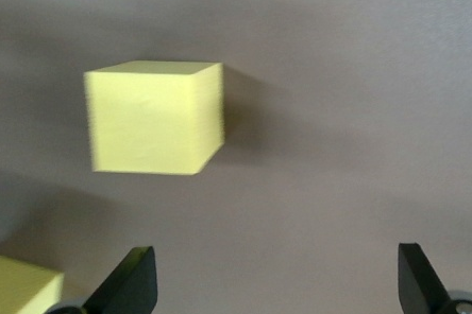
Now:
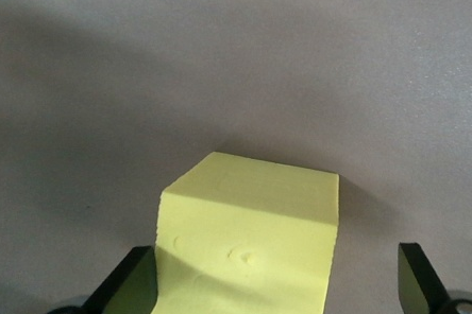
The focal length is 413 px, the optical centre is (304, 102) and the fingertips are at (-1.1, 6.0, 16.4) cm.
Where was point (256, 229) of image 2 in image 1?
[149, 84]
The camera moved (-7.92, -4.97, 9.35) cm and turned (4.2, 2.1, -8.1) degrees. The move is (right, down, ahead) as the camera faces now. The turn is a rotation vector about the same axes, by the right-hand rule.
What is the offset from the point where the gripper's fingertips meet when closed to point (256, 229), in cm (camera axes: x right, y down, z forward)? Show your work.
Same point in image 1: (149, 84)
Lens distortion: small
Without the rotation = (149, 84) rotated by (-4.2, -2.1, 8.1) degrees = (134, 91)
Disparity in y = 91 − 229 = -138 px
Pixels from centre = 91 − 102 = -11 px
Depth = (focal length × move down − pixels from centre × move ahead) ÷ disparity = (413 × (-4.97) − (-11) × 9.35) ÷ (-138) = (-2052.61 − (-102.85)) ÷ (-138) = -1949.76 ÷ (-138) = 14.1 cm
Right of the camera = (x − centre x) × depth ÷ focal length = (256 − 304) × 14.1 ÷ 413 = -1.6 cm
Down from the camera = (y − centre y) × depth ÷ focal length = (229 − 102) × 14.1 ÷ 413 = 4.3 cm
From the fingertips = (right, down, depth) − fingertips = (-1.6, 4.3, 14.1) − (-1.1, 6.0, 16.4) = (-0.5, -1.7, -2.3) cm
Between the fingers? no
